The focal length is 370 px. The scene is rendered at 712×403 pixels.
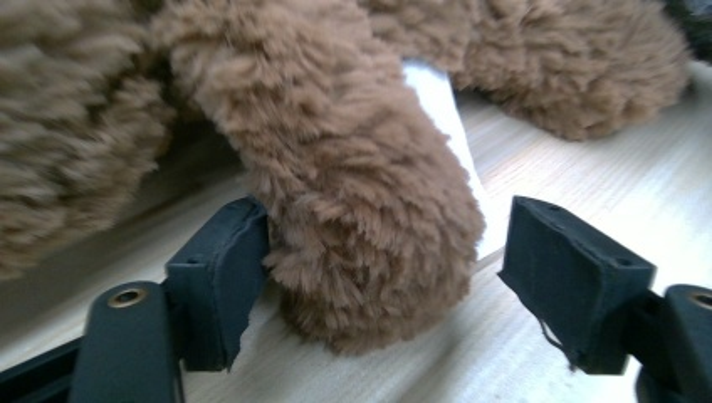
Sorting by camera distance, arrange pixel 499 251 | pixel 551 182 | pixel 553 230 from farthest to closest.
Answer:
pixel 551 182
pixel 499 251
pixel 553 230

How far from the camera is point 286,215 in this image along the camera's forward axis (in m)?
0.082

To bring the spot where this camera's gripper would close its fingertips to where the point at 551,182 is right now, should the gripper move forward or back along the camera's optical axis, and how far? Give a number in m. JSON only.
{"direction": "forward", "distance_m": 0.042}

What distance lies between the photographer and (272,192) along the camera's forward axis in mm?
81

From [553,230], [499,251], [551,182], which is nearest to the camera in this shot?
[553,230]

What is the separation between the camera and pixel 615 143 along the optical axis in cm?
17.4

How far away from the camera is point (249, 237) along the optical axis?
0.078m

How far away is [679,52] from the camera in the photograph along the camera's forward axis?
18.6 centimetres

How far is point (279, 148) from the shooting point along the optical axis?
7.9 centimetres

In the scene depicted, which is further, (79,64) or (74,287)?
(74,287)

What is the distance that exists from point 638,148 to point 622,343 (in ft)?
0.482

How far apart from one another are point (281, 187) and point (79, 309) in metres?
0.082

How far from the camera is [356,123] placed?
8.1 centimetres

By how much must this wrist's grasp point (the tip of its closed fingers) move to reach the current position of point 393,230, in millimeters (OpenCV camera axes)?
(-1, -1, -34)

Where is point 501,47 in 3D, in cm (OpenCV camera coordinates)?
(6.5, -6.9, 16.2)

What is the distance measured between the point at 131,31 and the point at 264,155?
4.9cm

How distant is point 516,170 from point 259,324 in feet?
0.397

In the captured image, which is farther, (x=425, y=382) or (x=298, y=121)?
(x=425, y=382)

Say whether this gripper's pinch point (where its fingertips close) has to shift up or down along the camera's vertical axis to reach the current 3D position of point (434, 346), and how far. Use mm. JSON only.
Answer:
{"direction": "down", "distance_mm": 37}

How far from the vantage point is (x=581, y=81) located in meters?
0.166

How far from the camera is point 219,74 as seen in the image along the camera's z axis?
0.250 ft

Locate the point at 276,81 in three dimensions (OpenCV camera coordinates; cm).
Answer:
(-1.7, -2.6, 7.8)

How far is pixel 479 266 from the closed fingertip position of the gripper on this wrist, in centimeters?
3.9

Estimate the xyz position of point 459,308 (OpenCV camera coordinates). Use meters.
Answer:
(0.034, 0.035, 0.120)

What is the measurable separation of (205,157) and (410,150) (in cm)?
9.6

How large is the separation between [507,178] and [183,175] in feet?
0.434
